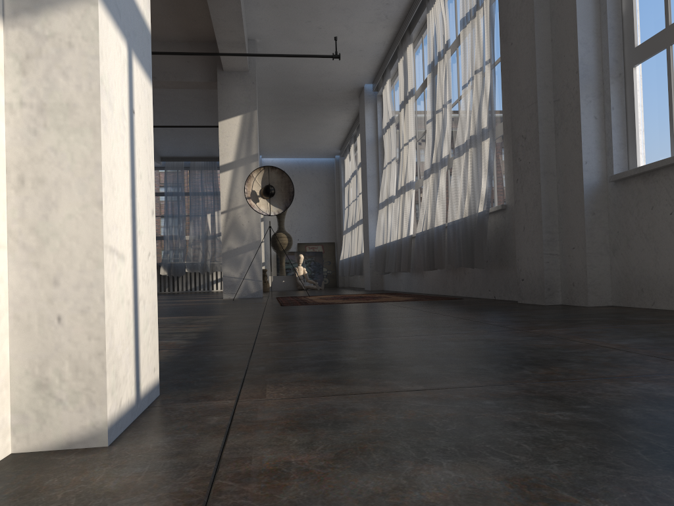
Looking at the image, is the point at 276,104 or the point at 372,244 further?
the point at 276,104

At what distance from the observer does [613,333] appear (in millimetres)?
2226

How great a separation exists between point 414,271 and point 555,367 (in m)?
7.22

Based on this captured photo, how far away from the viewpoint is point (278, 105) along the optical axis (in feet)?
40.7

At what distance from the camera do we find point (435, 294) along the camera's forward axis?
25.0ft

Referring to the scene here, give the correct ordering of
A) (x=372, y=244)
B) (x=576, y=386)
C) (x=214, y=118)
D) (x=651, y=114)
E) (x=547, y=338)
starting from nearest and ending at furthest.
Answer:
(x=576, y=386) < (x=547, y=338) < (x=651, y=114) < (x=372, y=244) < (x=214, y=118)

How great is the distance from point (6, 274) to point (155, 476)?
38 cm

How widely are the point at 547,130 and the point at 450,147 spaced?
2930mm

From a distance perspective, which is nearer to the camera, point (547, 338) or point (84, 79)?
point (84, 79)

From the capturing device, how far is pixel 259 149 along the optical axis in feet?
54.2

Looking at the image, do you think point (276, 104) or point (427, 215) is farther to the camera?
point (276, 104)

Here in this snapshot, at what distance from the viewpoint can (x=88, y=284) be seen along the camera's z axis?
88 cm

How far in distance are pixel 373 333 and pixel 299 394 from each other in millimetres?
1328

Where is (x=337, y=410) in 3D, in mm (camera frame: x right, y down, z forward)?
(-43, 265, 1069)

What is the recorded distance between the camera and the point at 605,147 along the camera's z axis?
3960 millimetres

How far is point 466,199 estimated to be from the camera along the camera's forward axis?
566 centimetres

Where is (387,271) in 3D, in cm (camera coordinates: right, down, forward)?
(43, 10, 975)

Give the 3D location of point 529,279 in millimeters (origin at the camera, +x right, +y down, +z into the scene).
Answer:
(1299, 108, 4515)

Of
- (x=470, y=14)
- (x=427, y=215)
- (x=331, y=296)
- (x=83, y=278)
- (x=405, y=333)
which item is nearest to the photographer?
(x=83, y=278)

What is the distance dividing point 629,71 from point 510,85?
1.09m

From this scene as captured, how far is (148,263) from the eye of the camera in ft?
3.92

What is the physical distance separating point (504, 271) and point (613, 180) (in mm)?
1656

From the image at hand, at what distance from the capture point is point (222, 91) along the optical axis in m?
8.89
